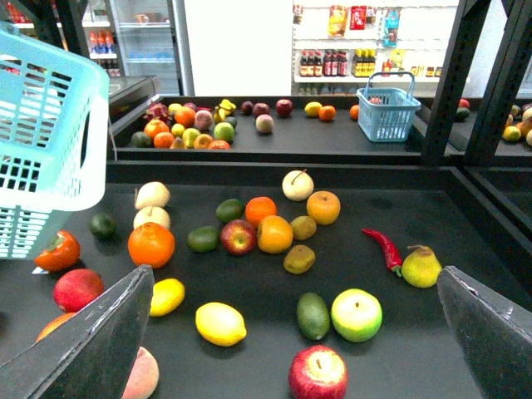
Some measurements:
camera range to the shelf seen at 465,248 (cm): 76.2
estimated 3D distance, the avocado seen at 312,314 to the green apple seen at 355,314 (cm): 7.0
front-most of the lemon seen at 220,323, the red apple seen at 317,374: red apple
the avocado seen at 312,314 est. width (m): 0.056
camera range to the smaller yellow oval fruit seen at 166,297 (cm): 60.3
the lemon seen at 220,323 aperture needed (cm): 8.6
